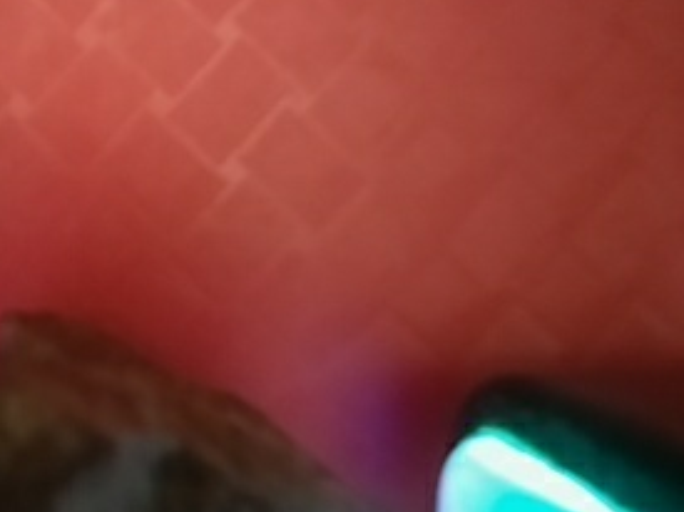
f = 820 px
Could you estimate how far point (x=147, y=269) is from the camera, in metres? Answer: 0.076
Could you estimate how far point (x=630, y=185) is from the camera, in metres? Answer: 0.089
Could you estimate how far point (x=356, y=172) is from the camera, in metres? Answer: 0.081
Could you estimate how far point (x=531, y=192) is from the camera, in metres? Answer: 0.086
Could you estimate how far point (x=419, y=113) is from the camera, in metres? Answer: 0.082
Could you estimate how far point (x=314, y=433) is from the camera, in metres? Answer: 0.081
